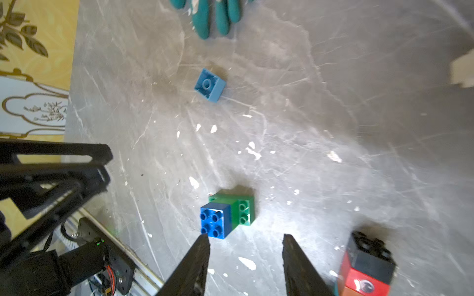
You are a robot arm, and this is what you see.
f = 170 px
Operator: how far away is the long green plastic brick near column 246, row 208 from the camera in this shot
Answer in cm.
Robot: 21.5 cm
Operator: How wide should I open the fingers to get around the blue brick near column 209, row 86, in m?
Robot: 0.038 m
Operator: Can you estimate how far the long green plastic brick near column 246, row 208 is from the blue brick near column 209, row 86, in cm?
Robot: 15.9 cm
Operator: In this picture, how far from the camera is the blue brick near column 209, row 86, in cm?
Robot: 22.9 cm
